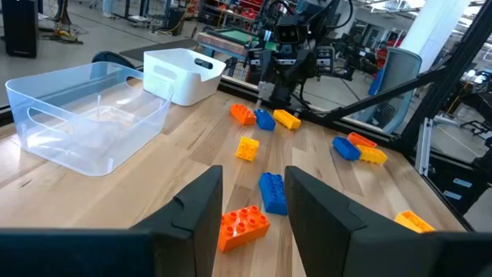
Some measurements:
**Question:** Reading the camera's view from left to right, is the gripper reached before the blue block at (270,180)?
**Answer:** yes

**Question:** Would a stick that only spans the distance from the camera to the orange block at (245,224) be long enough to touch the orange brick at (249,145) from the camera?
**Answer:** no

